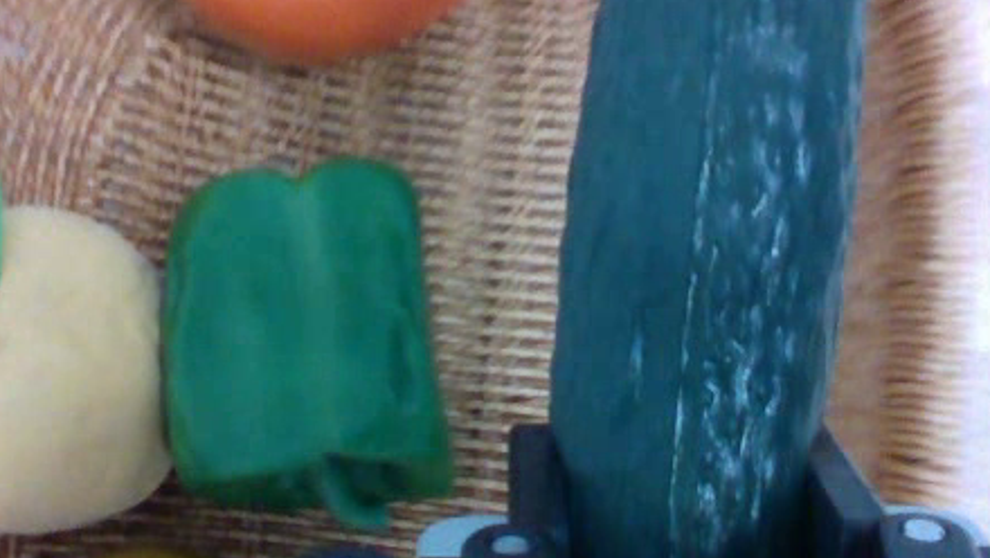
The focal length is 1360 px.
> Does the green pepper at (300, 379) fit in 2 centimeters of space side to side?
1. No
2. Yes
1
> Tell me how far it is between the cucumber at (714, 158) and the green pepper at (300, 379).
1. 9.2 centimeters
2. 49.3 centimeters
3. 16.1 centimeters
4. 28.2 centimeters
3
